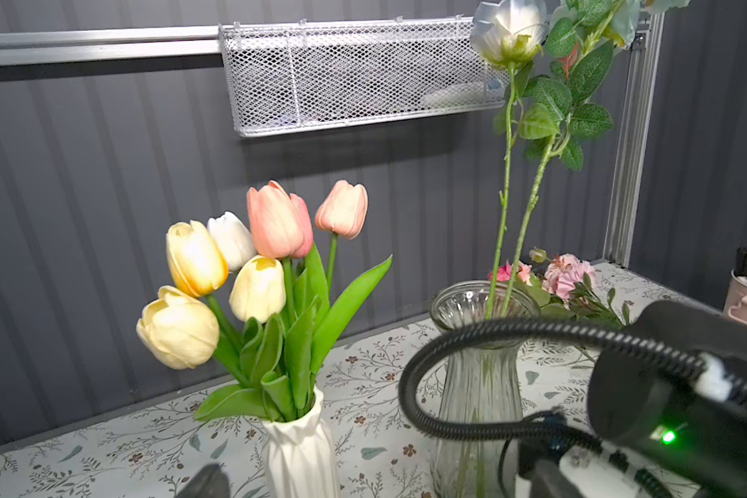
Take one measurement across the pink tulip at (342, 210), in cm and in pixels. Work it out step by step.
True span ≈ 3.7 cm
Edge pixels: (335, 232), (352, 184)
Apparent span = √((352 - 335)² + (232 - 184)²) = 51 px
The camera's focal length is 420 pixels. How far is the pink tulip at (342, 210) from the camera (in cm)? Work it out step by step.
Distance from the camera = focal length × true span / apparent span = 420 × 3.7 / 51 = 30.5 cm
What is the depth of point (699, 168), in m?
0.767
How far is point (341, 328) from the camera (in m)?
0.330
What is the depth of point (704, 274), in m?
0.793
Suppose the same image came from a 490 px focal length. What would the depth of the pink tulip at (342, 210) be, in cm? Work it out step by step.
Distance from the camera = focal length × true span / apparent span = 490 × 3.7 / 51 = 35.5 cm
